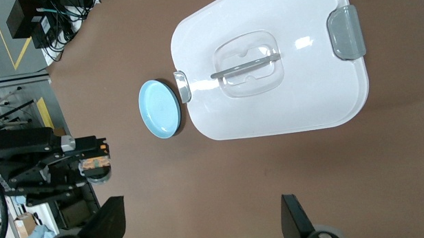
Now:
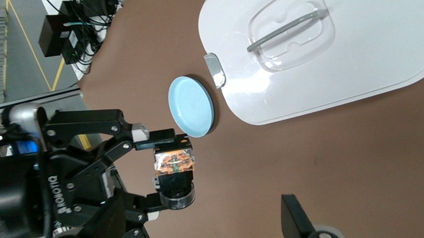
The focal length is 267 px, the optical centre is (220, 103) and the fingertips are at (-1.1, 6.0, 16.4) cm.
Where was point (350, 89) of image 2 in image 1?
[291, 122]
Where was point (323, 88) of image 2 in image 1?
[271, 118]
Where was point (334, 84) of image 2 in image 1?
[279, 116]
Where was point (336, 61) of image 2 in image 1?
[282, 98]
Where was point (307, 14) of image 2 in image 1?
[262, 58]
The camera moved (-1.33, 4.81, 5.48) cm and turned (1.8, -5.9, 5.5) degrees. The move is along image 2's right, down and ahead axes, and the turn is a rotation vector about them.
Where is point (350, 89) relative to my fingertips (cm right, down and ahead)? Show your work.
Same point in image 1: (291, 122)
Lens distortion: small
With the camera's turn undone = (291, 122) rotated by (-1.8, 5.9, -5.5) degrees = (324, 123)
Shift in y = 123 − 89 = 34 px
Pixels from centre = 123 − 103 = 20 px
Depth = (focal length × move down − pixels from centre × move ahead) ÷ shift = (267 × 4.81 − 20 × 5.48) ÷ 34 = (1284.27 − 109.6) ÷ 34 = 1174.67 ÷ 34 = 34.5 cm
Right of the camera = (x − centre x) × depth ÷ focal length = (350 − 220) × 34.5 ÷ 267 = 16.8 cm
Down from the camera = (y − centre y) × depth ÷ focal length = (89 − 103) × 34.5 ÷ 267 = -1.8 cm
From the fingertips = (right, down, depth) − fingertips = (16.8, -1.8, 34.5) − (-1.1, 6.0, 16.4) = (17.9, -7.8, 18.1) cm
Between the fingers? no
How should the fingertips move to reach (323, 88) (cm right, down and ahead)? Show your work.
Same point in image 1: (271, 118)
Lens distortion: small
With the camera's turn undone = (271, 118) rotated by (-1.8, 5.9, -5.5) degrees = (302, 120)
Shift in y = 120 − 88 = 32 px
Pixels from centre = 120 − 103 = 17 px
Depth = (focal length × move down − pixels from centre × move ahead) ÷ shift = (267 × 4.81 − 17 × 5.48) ÷ 32 = (1284.27 − 93.16) ÷ 32 = 1191.11 ÷ 32 = 37.2 cm
Right of the camera = (x − centre x) × depth ÷ focal length = (323 − 220) × 37.2 ÷ 267 = 14.4 cm
Down from the camera = (y − centre y) × depth ÷ focal length = (88 − 103) × 37.2 ÷ 267 = -2.1 cm
From the fingertips = (right, down, depth) − fingertips = (14.4, -2.1, 37.2) − (-1.1, 6.0, 16.4) = (15.5, -8.1, 20.8) cm
Between the fingers? no
